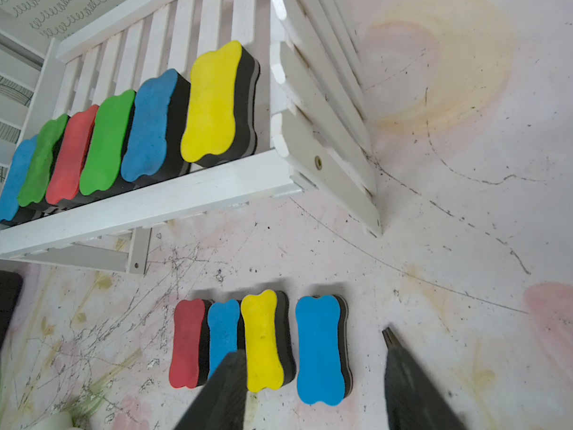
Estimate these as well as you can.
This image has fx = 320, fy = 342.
> For a two-finger grasp, how wide is the blue eraser near x=324, y=377? Reply in plain English.
Something like 36 millimeters.
> Estimate how far from the lens the blue eraser near x=324, y=377 is. Reply in plain English.
I'd estimate 234 millimeters.
